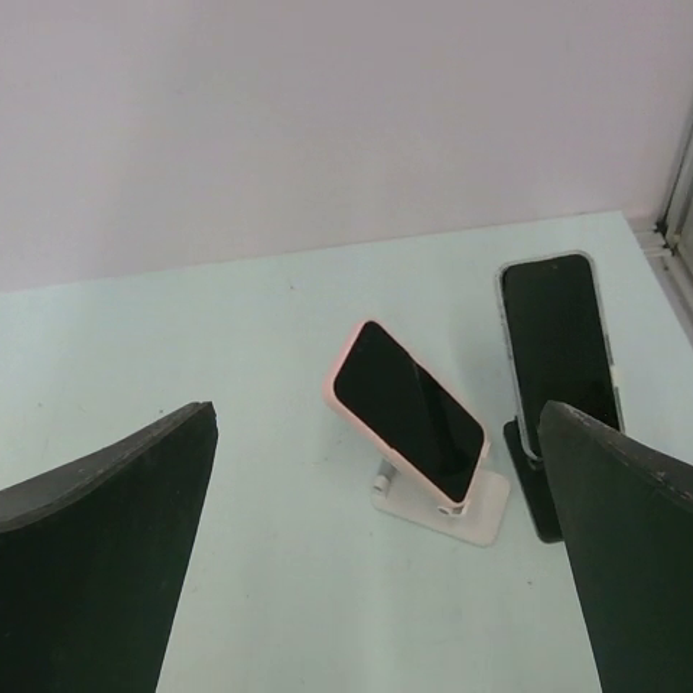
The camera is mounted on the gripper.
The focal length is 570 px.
> Answer with one object name: which is closer to the gripper's fingertips, the black stand at (533,477) or the pink phone at (378,386)?
pink phone
> Can you tell me whether the pale stand at (397,494) or the pink-cased phone at (391,455) is farther from the gripper's fingertips?
pale stand
